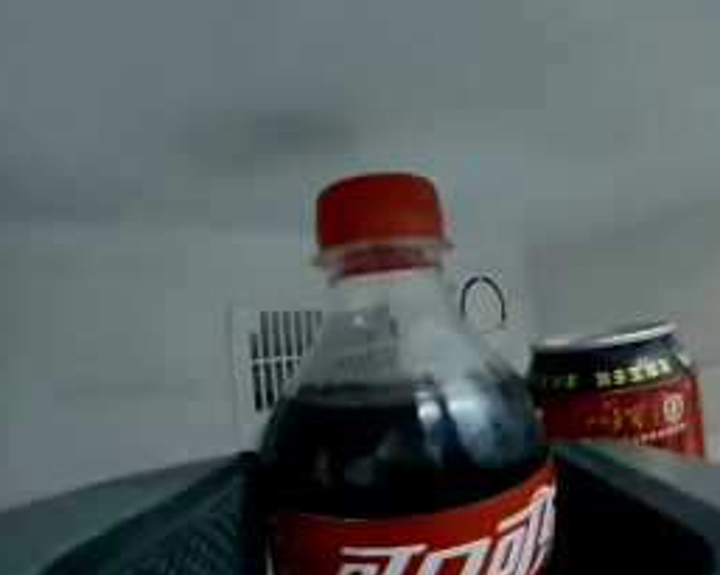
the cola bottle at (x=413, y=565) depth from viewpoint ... 64 millimeters
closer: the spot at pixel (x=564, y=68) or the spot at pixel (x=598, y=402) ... the spot at pixel (x=564, y=68)
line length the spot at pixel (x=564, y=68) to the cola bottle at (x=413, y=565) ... 114 millimeters
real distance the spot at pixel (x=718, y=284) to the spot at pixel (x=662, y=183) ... 77 millimeters
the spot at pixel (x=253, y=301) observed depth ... 200 millimeters
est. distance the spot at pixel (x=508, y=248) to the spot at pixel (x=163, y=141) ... 241 millimeters
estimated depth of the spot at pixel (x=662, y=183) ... 184 millimeters
